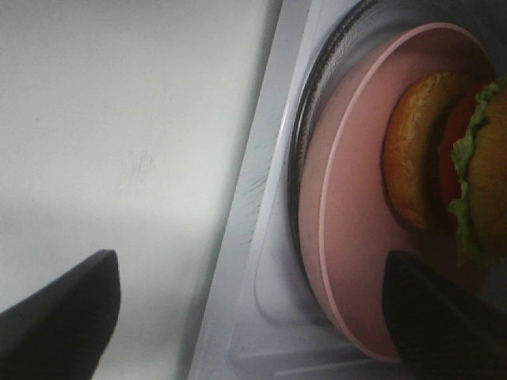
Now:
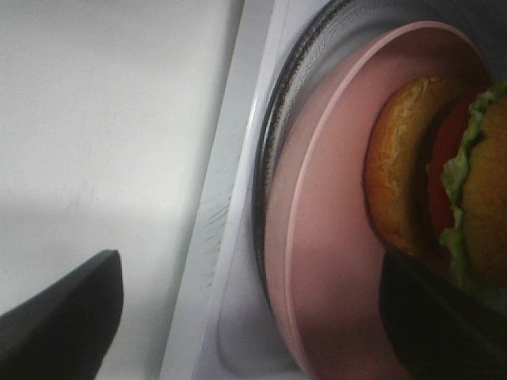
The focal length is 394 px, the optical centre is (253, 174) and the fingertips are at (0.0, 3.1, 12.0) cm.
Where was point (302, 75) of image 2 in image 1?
[332, 66]
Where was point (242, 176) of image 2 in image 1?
[279, 150]
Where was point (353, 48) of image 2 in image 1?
[376, 45]
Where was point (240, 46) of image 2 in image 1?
[279, 38]
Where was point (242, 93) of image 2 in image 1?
[280, 79]
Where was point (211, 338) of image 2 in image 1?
[250, 287]
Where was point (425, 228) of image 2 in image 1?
[435, 201]
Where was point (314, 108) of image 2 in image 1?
[343, 95]
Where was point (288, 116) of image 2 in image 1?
[320, 101]
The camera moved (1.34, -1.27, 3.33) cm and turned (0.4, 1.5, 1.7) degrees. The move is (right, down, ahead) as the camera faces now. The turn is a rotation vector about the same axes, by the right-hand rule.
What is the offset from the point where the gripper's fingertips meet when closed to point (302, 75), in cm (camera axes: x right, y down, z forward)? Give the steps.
Match in image 1: (332, 66)
Lens distortion: small
Corrected for the turn = (332, 66) rotated by (-0.4, -1.5, -1.7) degrees = (318, 67)
Shift in x = 318 − 302 = 16 px
Pixels from centre = 318 − 253 = 65 px
Depth = (focal length × move right − pixels from centre × move ahead) / shift = (394 × 1.34 − 65 × 3.33) / 16 = (527.96 − 216.45) / 16 = 311.51 / 16 = 19.5 cm
Right of the camera = (x − centre x) × depth / focal length = (302 − 253) × 19.5 / 394 = 2.4 cm
Down from the camera = (y − centre y) × depth / focal length = (75 − 174) × 19.5 / 394 = -4.9 cm
Offset = (right, down, depth) − fingertips = (2.4, -4.9, 19.5) − (0.0, 3.1, 12.0) = (2.4, -8.0, 7.5) cm
Would closing now pinch that exact spot? no
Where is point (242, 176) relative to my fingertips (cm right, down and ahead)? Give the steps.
Match in image 1: (279, 150)
Lens distortion: small
Corrected for the turn = (279, 150) rotated by (-0.4, -1.5, -1.7) degrees = (268, 152)
Shift in x = 268 − 242 = 26 px
Pixels from centre = 268 − 253 = 15 px
Depth = (focal length × move right − pixels from centre × move ahead) / shift = (394 × 1.34 − 15 × 3.33) / 26 = (527.96 − 49.95) / 26 = 478.01 / 26 = 18.4 cm
Right of the camera = (x − centre x) × depth / focal length = (242 − 253) × 18.4 / 394 = -0.5 cm
Down from the camera = (y − centre y) × depth / focal length = (176 − 174) × 18.4 / 394 = 0.1 cm
Offset = (right, down, depth) − fingertips = (-0.5, 0.1, 18.4) − (0.0, 3.1, 12.0) = (-0.5, -3.0, 6.4) cm
Would closing now pinch that exact spot? no
